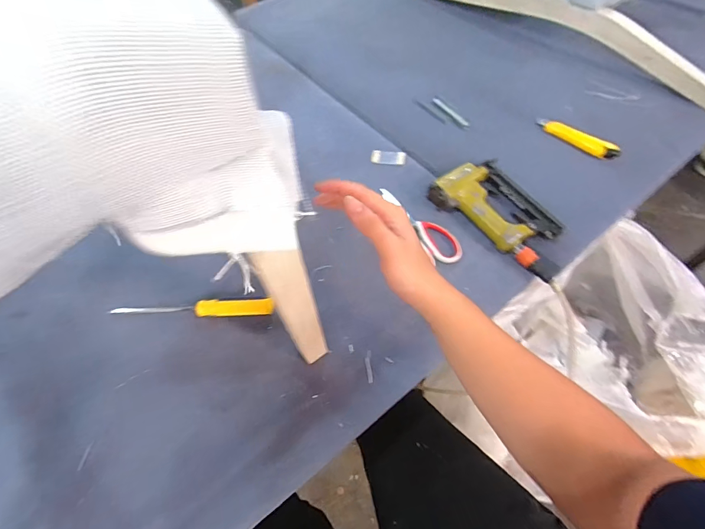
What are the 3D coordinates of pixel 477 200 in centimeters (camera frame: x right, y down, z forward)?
(21.2, -10.8, 63.1)

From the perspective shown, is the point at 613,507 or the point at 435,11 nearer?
the point at 613,507

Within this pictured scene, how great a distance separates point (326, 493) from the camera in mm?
1095

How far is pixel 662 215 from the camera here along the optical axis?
4.917 ft

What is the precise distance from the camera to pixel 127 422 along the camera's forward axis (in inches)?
19.79

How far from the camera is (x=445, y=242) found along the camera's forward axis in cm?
63.5

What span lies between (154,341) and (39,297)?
19.7cm

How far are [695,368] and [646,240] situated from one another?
34.6 cm

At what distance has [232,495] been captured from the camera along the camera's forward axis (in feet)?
1.47

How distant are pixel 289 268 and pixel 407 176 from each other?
46.1 centimetres

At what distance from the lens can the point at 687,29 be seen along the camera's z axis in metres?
0.99

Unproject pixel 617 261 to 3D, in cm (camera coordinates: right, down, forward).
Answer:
(58.5, -0.6, 82.2)

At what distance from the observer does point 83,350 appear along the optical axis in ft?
1.83

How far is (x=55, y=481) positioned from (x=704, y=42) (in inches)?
63.53

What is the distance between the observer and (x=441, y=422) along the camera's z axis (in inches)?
26.48

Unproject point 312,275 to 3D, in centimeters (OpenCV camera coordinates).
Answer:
(-6.5, 1.8, 60.8)

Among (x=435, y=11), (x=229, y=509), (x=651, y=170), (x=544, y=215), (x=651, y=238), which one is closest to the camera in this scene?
(x=229, y=509)

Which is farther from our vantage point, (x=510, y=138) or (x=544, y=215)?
(x=510, y=138)

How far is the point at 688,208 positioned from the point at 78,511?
2065mm

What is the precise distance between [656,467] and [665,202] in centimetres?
161.0

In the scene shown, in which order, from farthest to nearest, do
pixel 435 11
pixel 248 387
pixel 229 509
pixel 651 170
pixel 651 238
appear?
pixel 435 11
pixel 651 238
pixel 651 170
pixel 248 387
pixel 229 509

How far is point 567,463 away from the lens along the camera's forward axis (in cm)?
32.3

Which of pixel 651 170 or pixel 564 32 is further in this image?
pixel 564 32
